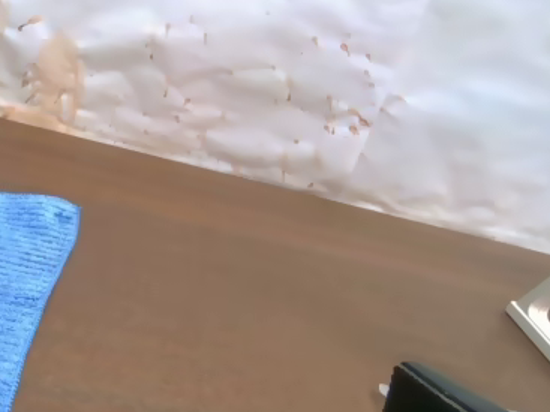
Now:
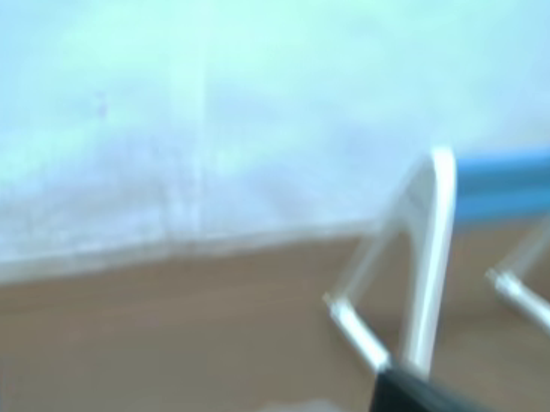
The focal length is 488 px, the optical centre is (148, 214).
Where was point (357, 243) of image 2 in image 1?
[543, 261]
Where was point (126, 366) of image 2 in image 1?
[244, 261]
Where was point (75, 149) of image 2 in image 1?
[257, 6]
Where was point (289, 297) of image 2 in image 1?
[457, 277]
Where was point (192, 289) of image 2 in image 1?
[334, 225]
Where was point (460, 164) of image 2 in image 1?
out of view
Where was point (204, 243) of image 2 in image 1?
[351, 191]
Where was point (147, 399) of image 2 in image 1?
[267, 303]
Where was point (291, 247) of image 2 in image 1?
[458, 233]
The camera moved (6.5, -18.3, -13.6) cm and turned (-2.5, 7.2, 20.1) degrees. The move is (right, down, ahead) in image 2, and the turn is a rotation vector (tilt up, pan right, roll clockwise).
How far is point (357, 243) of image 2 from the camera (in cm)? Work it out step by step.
Match in image 1: (543, 261)
Lens distortion: small
Corrected for the turn = (543, 261) rotated by (2.5, -7.2, -20.1) degrees = (442, 120)
Parallax in y = 120 - 243 = -123 px
Pixels from centre = 120 - 214 = -94 px
Depth = (focal length × move down - pixels from centre × move ahead) / parallax = (488 × (-18.3) - (-94) × (-13.6)) / (-123) = (-8930.4 - 1278.4) / (-123) = -10208.8 / (-123) = 83.0 cm
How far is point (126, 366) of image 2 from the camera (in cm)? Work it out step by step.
Match in image 1: (244, 261)
Lens distortion: small
Corrected for the turn = (244, 261) rotated by (2.5, -7.2, -20.1) degrees = (189, 215)
Parallax in y = 215 - 366 = -151 px
Pixels from centre = 215 - 214 = 1 px
Depth = (focal length × move down - pixels from centre × move ahead) / parallax = (488 × (-18.3) - 1 × (-13.6)) / (-151) = (-8930.4 - (-13.6)) / (-151) = -8916.8 / (-151) = 59.1 cm
